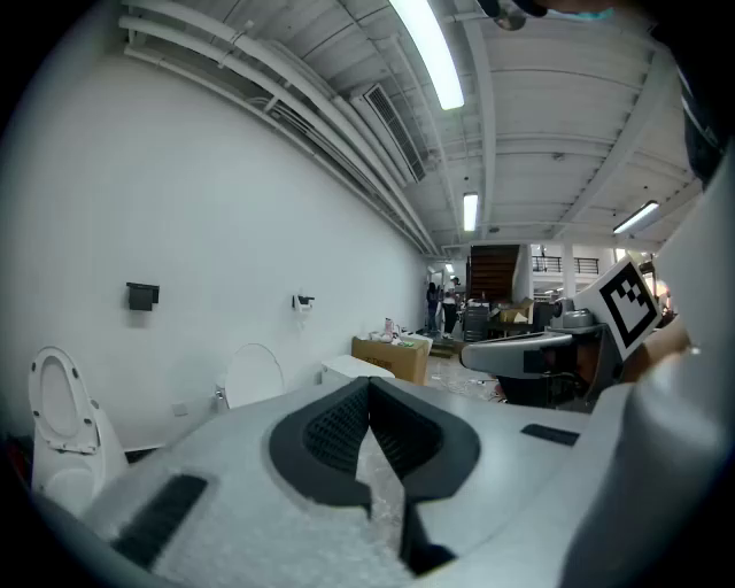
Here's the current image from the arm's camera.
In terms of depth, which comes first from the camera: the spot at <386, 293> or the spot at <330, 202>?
The spot at <330, 202>.
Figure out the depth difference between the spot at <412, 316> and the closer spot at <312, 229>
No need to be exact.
~2.6 m.
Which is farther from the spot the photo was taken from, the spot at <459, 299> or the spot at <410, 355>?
The spot at <459, 299>.
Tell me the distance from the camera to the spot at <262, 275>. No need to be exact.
~1.2 m.
